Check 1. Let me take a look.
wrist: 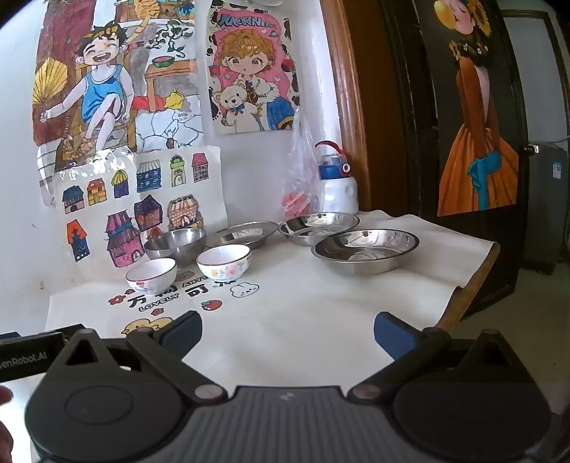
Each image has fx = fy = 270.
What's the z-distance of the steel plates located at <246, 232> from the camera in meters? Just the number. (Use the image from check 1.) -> 0.59
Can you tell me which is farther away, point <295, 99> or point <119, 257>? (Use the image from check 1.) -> point <295, 99>
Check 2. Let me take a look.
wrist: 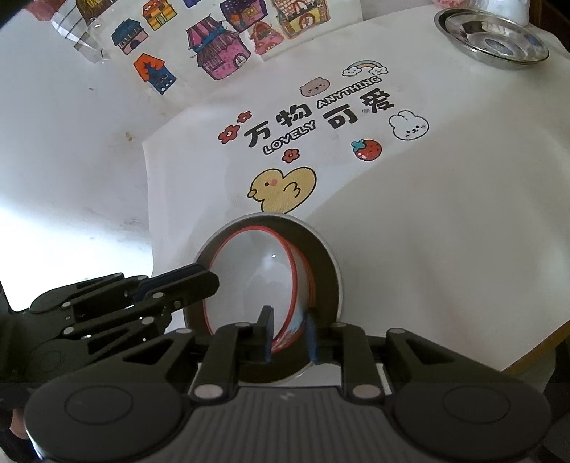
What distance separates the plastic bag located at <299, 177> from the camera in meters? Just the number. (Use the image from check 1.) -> 0.64
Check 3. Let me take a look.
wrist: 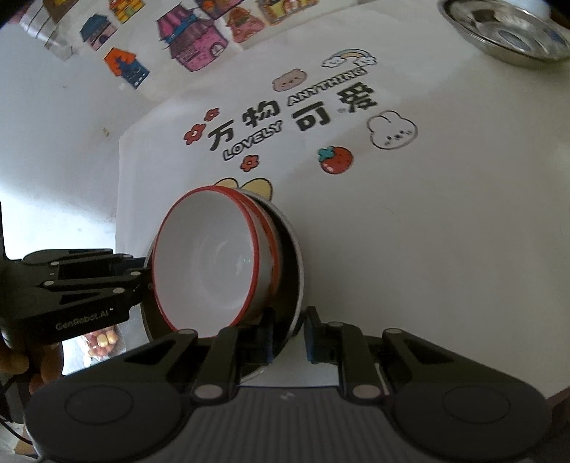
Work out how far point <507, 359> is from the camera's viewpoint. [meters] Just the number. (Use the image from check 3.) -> 0.11
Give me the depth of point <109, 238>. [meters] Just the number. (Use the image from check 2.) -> 0.61
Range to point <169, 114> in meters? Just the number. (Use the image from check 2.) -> 0.41
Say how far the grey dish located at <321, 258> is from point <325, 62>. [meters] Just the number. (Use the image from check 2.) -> 0.30
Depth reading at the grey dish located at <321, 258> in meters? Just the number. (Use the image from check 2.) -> 0.17
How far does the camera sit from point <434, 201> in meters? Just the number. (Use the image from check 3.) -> 0.17
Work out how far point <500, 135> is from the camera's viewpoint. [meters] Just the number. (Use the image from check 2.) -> 0.20
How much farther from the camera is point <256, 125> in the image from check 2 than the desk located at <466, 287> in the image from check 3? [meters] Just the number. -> 0.18
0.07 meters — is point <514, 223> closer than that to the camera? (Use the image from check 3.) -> no
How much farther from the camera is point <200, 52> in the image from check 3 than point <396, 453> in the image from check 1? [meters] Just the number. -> 0.28
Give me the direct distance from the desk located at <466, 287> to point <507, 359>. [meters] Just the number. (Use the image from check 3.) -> 0.06
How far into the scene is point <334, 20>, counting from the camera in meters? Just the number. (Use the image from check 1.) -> 0.58
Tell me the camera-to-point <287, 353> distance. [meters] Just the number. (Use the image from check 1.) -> 0.24
